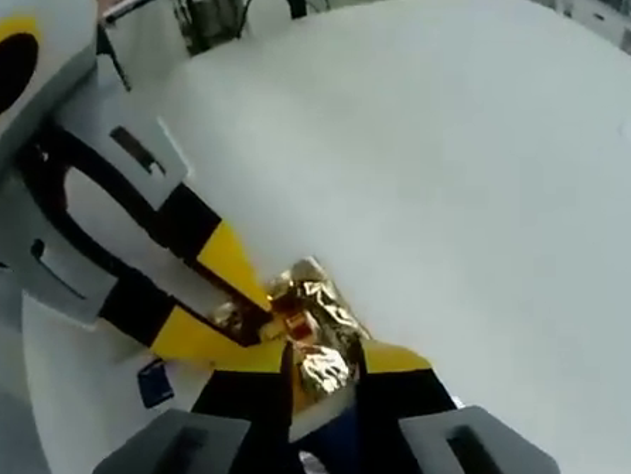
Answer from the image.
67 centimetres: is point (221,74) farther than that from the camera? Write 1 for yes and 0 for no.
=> 0
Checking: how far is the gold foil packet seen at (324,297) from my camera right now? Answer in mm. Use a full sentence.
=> The gold foil packet seen at (324,297) has a depth from the camera of 141 millimetres.
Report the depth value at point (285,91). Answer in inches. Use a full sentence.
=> From the lens, point (285,91) is about 9.9 inches away.
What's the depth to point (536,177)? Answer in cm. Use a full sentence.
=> The range from the camera to point (536,177) is 16.5 centimetres.
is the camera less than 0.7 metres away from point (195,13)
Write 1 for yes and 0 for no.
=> 0
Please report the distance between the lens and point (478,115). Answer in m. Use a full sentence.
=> The range from the camera to point (478,115) is 0.205 metres.
